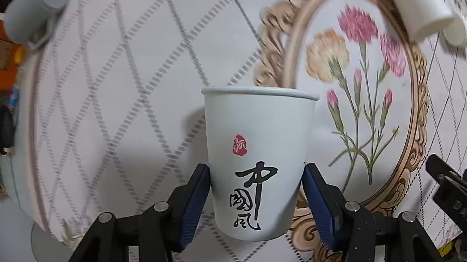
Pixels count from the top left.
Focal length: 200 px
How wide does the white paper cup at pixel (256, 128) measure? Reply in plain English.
Width-wise, the white paper cup at pixel (256, 128) comes in at 50 mm.

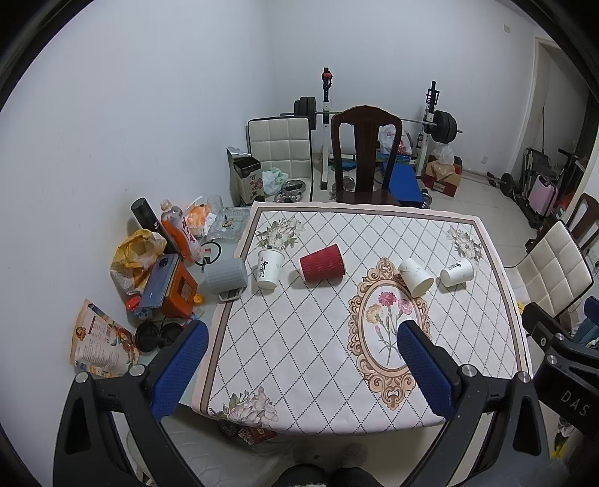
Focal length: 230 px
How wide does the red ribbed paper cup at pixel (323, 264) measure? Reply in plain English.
Width-wise, the red ribbed paper cup at pixel (323, 264) comes in at 75 mm.

